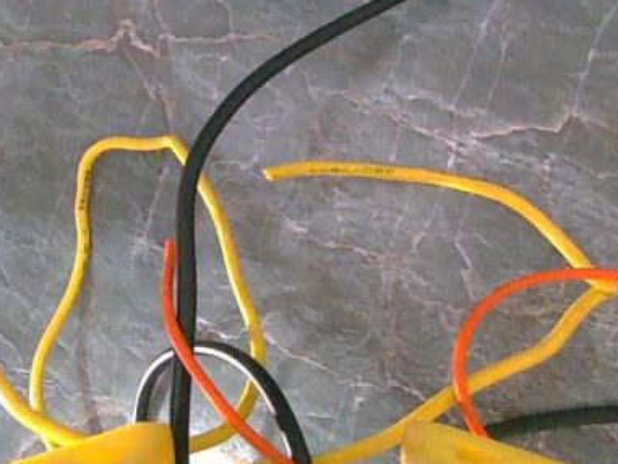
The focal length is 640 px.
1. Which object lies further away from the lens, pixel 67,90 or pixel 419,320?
Pixel 67,90
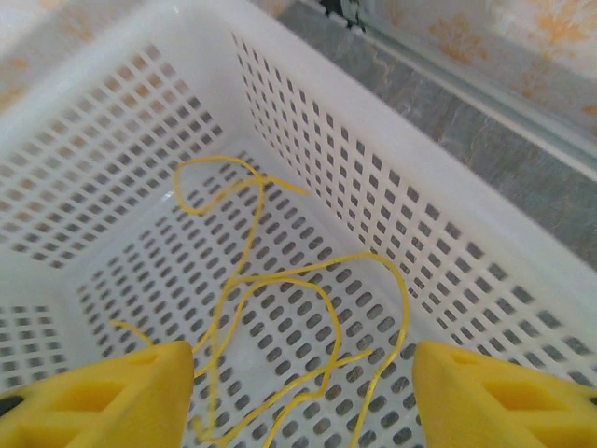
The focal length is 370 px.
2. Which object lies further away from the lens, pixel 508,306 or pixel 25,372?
Pixel 25,372
